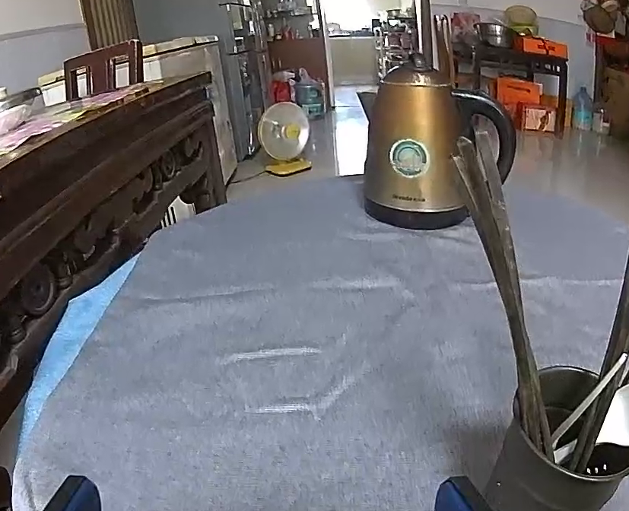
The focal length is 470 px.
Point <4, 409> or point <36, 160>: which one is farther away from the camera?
point <36, 160>
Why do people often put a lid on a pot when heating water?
A lid keeps the heat in, so the water boils sooner.
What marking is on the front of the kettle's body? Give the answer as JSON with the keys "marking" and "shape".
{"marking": "green and white sticker", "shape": "round"}
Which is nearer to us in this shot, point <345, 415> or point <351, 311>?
point <345, 415>
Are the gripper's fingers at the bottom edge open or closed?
Open, spread apart
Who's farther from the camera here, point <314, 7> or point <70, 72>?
point <314, 7>
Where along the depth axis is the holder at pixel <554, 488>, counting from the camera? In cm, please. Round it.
18 cm
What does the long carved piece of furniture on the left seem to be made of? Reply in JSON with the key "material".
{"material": "wood"}
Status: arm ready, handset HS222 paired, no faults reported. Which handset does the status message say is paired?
HS222
